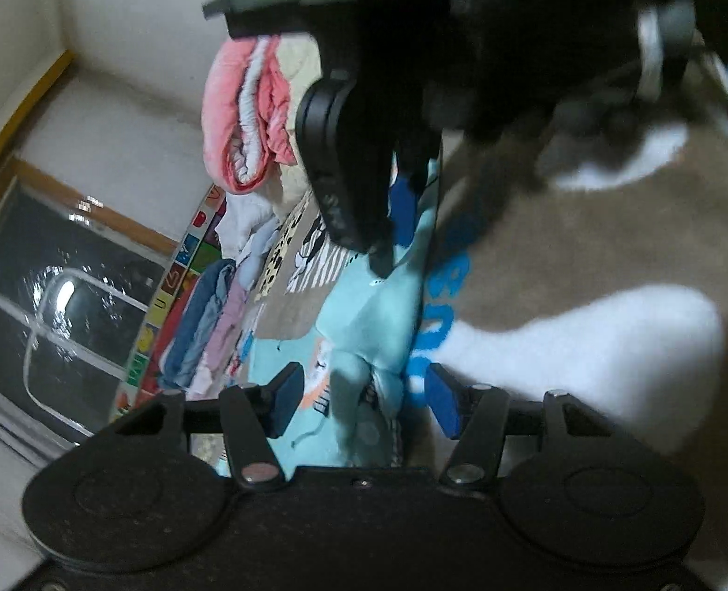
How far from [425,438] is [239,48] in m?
1.120

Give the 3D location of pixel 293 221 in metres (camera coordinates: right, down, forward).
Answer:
(-0.181, -0.190, 0.871)

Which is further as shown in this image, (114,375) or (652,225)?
(114,375)

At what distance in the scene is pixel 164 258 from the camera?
1.692 m

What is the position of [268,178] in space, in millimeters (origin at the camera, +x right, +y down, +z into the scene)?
(-299, -364, 1019)

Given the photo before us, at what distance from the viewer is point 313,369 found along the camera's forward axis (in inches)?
10.41

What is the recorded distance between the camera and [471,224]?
172 millimetres

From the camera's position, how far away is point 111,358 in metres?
1.468

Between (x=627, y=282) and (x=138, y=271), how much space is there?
79.16 inches

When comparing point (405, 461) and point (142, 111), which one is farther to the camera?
point (142, 111)

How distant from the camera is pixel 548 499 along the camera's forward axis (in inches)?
1.85

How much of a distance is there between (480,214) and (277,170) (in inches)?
36.15

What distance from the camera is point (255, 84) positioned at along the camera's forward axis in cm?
82.3

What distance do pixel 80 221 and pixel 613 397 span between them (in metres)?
2.226

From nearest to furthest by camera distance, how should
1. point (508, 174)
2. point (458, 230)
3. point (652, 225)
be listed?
point (652, 225) → point (508, 174) → point (458, 230)

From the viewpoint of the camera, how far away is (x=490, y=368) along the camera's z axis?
12.2cm

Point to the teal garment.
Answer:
(376, 316)

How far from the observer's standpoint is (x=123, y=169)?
5.108 ft
